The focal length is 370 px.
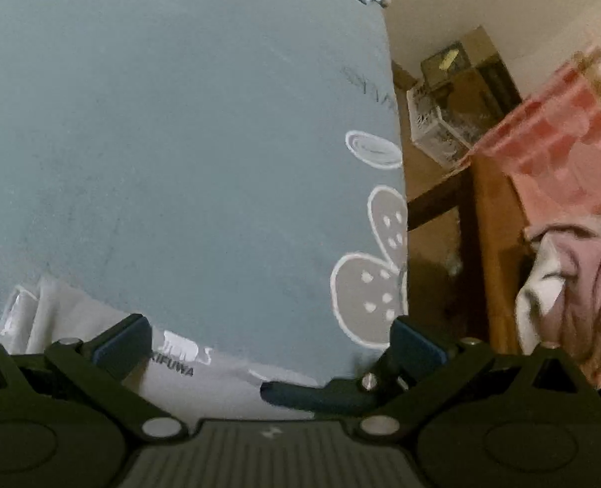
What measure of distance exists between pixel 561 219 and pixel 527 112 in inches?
31.22

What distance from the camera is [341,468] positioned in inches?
2.04

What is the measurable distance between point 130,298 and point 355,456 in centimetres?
12.4

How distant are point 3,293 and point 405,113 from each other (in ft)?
4.999

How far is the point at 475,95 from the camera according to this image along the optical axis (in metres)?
1.179

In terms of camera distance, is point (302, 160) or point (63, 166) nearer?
point (63, 166)

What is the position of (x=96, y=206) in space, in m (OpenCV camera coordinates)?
(-0.093, -0.017, 0.151)

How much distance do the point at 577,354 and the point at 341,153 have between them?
0.444 meters

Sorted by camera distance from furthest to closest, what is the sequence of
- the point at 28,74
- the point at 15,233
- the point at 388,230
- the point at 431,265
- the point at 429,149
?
the point at 429,149 > the point at 431,265 > the point at 388,230 > the point at 28,74 > the point at 15,233

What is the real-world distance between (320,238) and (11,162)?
0.178 meters

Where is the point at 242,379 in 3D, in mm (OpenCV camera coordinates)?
(-26, 63, 162)

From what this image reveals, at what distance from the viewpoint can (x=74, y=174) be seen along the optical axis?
149mm

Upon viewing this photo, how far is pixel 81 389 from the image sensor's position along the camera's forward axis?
0.067 m

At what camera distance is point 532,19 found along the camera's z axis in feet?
3.579

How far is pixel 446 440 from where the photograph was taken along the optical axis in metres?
0.055

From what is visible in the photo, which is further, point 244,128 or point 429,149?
point 429,149

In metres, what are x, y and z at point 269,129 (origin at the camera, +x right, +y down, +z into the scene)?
(-0.020, -0.076, 0.239)

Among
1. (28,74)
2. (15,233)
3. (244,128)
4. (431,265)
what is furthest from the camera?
(431,265)

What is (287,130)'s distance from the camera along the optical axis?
25.0 centimetres

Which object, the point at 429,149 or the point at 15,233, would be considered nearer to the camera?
the point at 15,233

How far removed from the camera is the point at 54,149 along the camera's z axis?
14.6 centimetres

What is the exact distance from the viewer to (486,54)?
1.061 meters

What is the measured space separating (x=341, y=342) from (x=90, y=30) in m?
0.250
